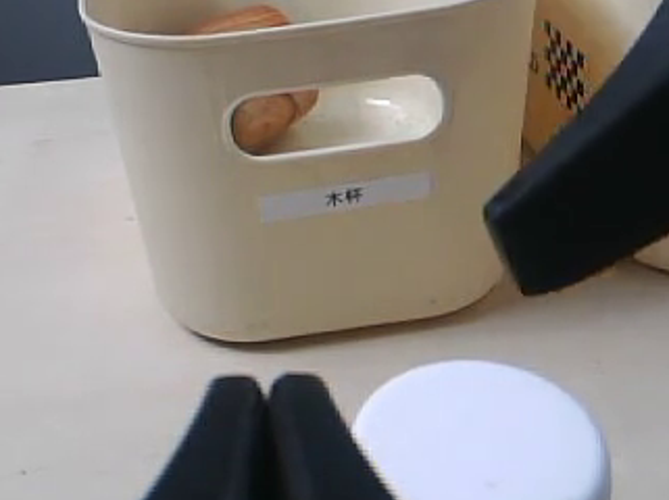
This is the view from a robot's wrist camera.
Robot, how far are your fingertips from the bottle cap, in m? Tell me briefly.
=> The bottle cap sits 0.078 m from the gripper's fingertips.
